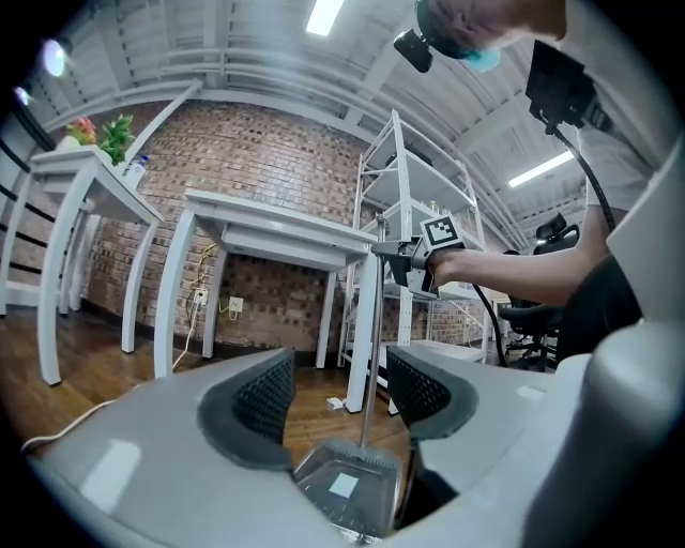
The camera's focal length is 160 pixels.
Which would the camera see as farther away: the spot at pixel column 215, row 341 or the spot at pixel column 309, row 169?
The spot at pixel column 309, row 169.

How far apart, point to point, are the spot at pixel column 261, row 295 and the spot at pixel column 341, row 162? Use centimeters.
Approx. 142 centimeters.

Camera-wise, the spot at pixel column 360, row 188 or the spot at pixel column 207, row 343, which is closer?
The spot at pixel column 207, row 343.

